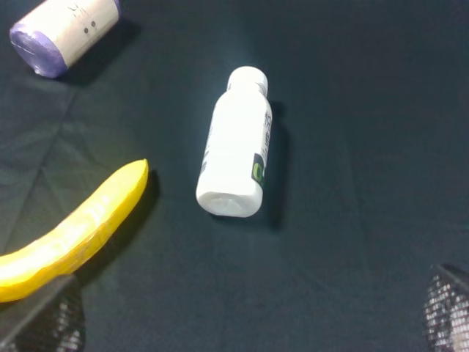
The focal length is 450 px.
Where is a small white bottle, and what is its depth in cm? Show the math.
Position in the image: (236, 144)
Opposite edges: (207, 137), (269, 145)
Size in the image = √((269 − 207)² + (145 − 137)²) = 63 px
Physical size ≈ 5.8 cm
Distance from the camera = focal length × physical size / size in the image = 450 × 5.8 / 63 = 41.4 cm
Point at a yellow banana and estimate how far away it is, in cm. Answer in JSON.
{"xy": [74, 231], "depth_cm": 35.6}
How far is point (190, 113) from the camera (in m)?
0.474
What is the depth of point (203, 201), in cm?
38.9
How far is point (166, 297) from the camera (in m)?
0.360
